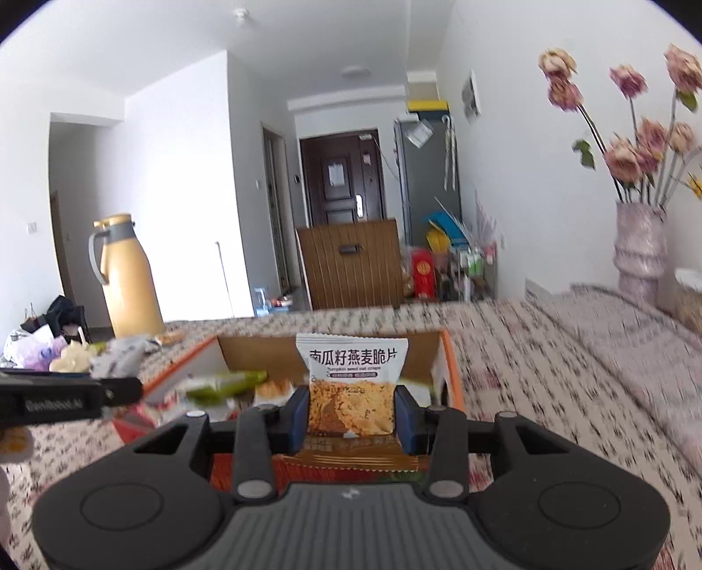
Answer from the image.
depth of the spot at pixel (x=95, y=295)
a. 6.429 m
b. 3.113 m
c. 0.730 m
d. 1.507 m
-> b.
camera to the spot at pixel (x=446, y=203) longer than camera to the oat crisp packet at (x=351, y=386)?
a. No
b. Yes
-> b.
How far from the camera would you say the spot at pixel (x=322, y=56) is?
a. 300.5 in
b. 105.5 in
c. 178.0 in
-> b.
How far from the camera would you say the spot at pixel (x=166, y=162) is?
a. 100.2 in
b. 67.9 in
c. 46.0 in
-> a.
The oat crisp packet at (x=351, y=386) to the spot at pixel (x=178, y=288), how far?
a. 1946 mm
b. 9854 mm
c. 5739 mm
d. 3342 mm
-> d.
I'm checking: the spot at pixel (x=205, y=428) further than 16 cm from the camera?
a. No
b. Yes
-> a.
